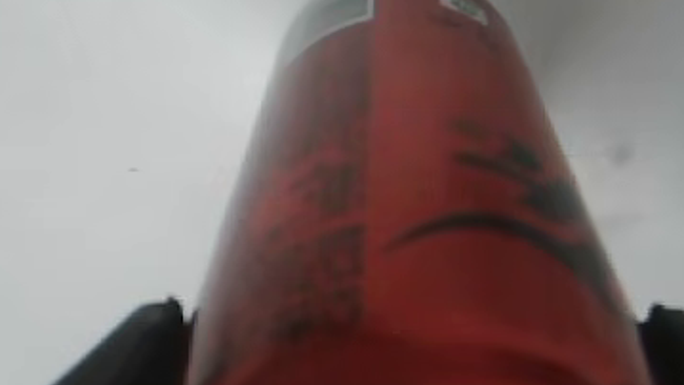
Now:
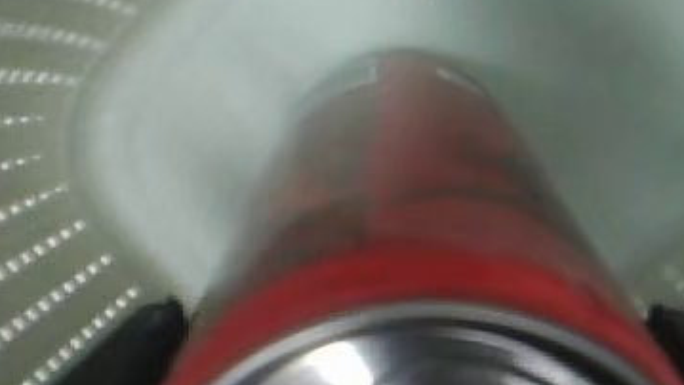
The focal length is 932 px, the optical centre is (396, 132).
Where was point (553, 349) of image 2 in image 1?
moved
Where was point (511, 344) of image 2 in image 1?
moved
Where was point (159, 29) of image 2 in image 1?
out of view
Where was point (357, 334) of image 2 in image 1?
moved
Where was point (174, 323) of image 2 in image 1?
on the gripper
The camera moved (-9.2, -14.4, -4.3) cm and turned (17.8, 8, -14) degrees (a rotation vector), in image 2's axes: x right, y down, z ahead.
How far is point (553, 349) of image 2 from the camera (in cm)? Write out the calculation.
In image 1: it moved, so can't triangulate
Depth ≈ 8.0 cm
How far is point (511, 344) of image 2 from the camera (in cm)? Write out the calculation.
In image 1: it moved, so can't triangulate
Depth ≈ 8.0 cm
